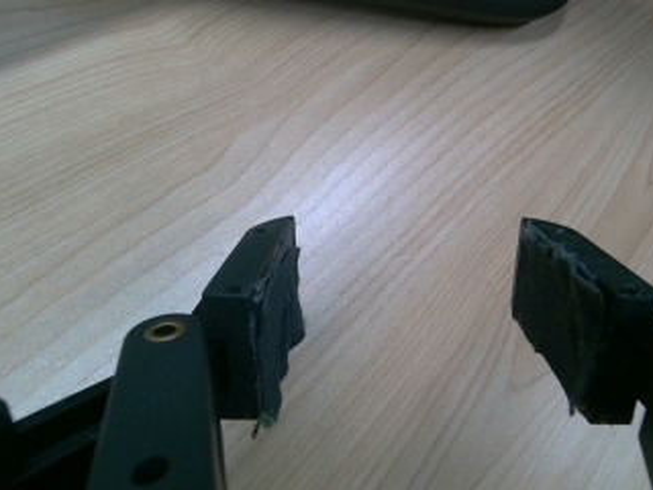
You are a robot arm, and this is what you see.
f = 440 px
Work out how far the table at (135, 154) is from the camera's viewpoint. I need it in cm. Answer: I'd say 15.4 centimetres.
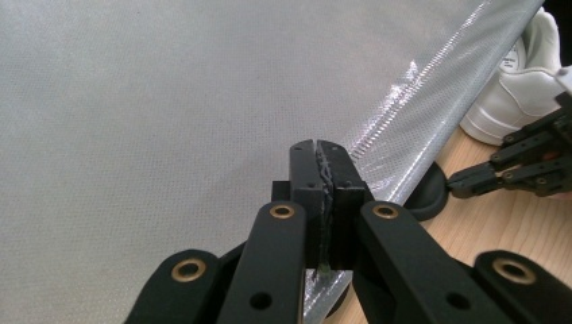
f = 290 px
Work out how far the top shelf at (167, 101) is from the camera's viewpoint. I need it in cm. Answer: I'd say 16.3 centimetres.
